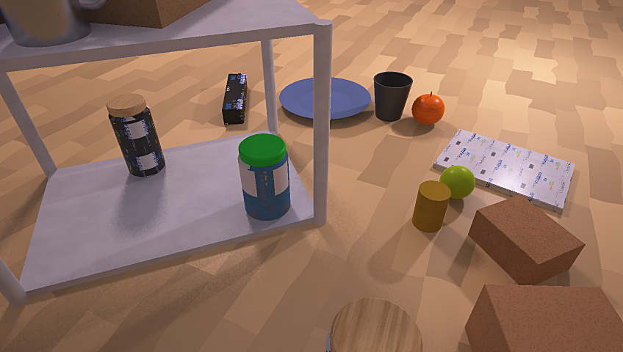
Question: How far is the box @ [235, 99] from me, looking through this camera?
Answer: 864 millimetres.

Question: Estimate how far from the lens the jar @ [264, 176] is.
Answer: 536 millimetres.

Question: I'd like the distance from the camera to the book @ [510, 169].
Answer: 703 millimetres.

